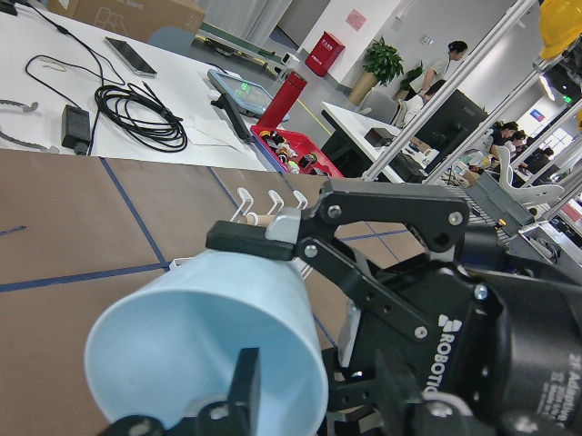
- Left of the end effector or right of it, where's the white cup at (162,349)?
- Left.
- In this picture, how far from the camera is the white cup at (162,349)? Measure in mm.
- 177 mm.
